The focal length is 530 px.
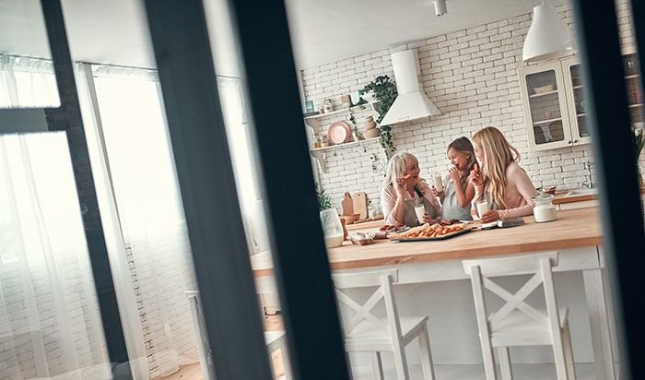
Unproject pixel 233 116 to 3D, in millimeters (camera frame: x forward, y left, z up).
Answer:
(429, 72, 60)

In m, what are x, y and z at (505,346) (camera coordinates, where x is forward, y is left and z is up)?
(2.06, -0.72, -0.61)

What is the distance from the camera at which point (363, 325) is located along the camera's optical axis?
237 cm

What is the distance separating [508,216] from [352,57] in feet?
11.7

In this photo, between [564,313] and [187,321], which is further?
[564,313]

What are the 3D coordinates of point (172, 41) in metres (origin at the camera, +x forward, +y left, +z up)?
(0.24, 0.07, 0.07)

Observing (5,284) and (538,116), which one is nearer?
(5,284)

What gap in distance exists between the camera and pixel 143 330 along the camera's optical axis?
30.9 inches

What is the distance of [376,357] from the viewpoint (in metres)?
2.54

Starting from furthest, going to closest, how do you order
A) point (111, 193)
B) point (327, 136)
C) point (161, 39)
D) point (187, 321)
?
point (327, 136) > point (111, 193) > point (187, 321) > point (161, 39)

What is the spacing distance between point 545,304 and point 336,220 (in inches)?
44.2

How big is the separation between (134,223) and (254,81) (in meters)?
0.77

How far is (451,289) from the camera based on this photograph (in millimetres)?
2838

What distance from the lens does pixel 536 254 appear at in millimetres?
1958

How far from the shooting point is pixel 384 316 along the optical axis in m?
3.05

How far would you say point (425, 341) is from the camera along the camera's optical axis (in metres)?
2.38

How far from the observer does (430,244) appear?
7.67 feet

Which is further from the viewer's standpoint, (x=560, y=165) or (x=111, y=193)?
(x=560, y=165)

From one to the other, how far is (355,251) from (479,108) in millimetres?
3549

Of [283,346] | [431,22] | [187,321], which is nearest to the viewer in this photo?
[187,321]

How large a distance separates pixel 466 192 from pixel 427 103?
7.50ft

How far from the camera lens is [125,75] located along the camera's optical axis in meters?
0.94

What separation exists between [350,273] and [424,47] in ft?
13.0
